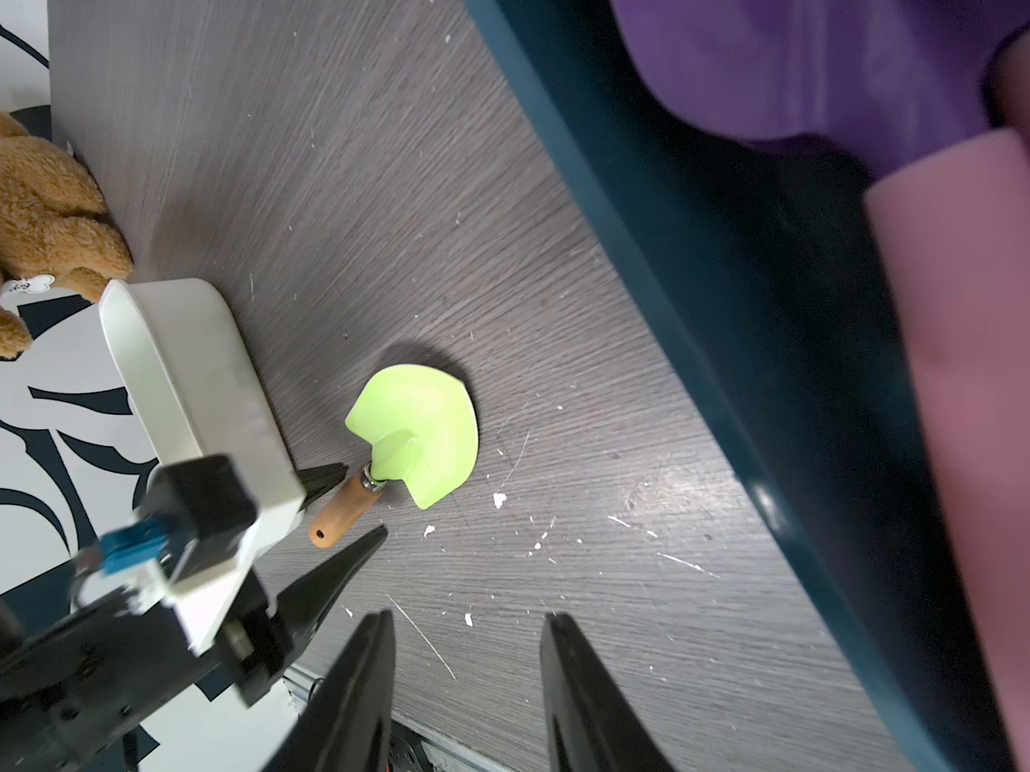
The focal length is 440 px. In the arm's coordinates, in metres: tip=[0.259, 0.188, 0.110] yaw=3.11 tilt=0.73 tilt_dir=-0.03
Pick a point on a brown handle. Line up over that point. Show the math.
Brown handle: at (355, 498)
Where the gripper would land: (661, 435)
Offset right in the image ≈ -0.168 m
Offset up in the image ≈ -0.104 m
Image right, in the arm's axes = (cos(yaw), sin(yaw)) = (cos(3.11), sin(3.11)) = (-1.000, 0.032)
Image up, in the arm's axes = (-sin(yaw), cos(yaw)) = (-0.032, -1.000)
Move = offset right · image right + offset up · image up = -0.168 · (-1.000, 0.032) + (-0.104) · (-0.032, -1.000) = (0.171, 0.099) m
Goal = tip + move = (0.259, 0.188) + (0.171, 0.099) = (0.430, 0.287) m
Length of the move = √(0.171² + 0.099²) = 0.198 m
Lined up before moving (within 0.02 m)? 0.198 ≥ 0.02, so no
